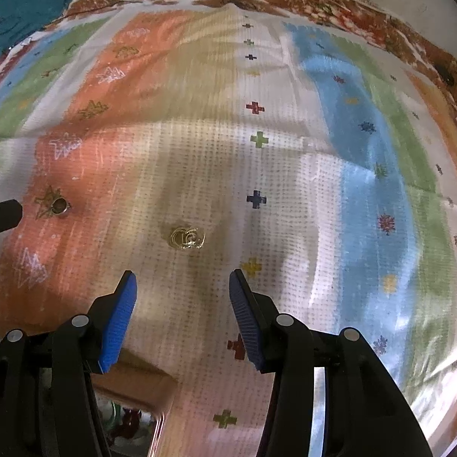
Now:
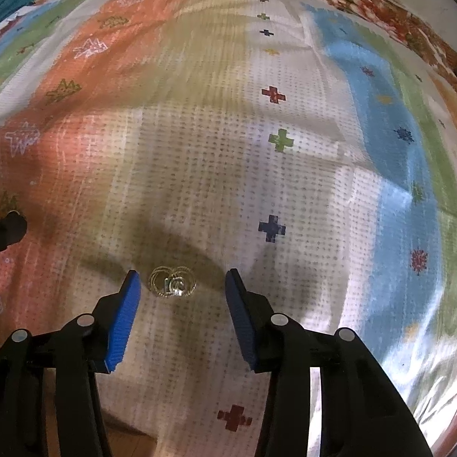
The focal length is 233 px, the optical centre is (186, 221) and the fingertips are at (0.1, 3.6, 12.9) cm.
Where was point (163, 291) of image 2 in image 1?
[182, 243]
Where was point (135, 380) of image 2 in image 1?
[160, 318]
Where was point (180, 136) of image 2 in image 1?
[188, 140]
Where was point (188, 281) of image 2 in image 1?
[199, 237]
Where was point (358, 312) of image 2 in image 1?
[333, 262]
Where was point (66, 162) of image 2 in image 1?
[104, 162]
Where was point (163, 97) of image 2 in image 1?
[175, 113]
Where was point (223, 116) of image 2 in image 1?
[217, 125]
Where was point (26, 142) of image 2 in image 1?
[70, 147]
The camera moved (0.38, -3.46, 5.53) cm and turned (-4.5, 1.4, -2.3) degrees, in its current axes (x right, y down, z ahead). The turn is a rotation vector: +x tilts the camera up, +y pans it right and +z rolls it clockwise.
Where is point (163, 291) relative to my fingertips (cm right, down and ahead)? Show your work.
In image 1: (182, 243)
Lens distortion: small
Without the rotation = (182, 243) rotated by (4.5, -1.4, 2.3) degrees = (176, 224)
Parallax in y = 224 - 291 = -67 px
Pixels from centre = 224 - 221 = 3 px
Depth = (focal length × move down - pixels from centre × move ahead) / parallax = (233 × (-3.46) - 3 × 5.53) / (-67) = (-806.18 - 16.59) / (-67) = -822.77 / (-67) = 12.3 cm
Right of the camera ≈ -1.3 cm
Down from the camera ≈ 3.9 cm
Offset = (right, down, depth) - fingertips = (-1.3, 3.9, 12.3) - (0.1, 3.6, 12.9) = (-1.4, 0.3, -0.6) cm
Between the fingers? yes
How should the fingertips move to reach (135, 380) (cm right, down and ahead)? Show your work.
In image 1: (160, 318)
Lens distortion: too large to triangulate
Estimated depth ≈ 11.0 cm
Right of the camera ≈ -3.0 cm
Down from the camera ≈ 9.3 cm
Offset = (right, down, depth) - fingertips = (-3.0, 9.3, 11.0) - (0.1, 3.6, 12.9) = (-3.1, 5.7, -1.9) cm
Between the fingers? no
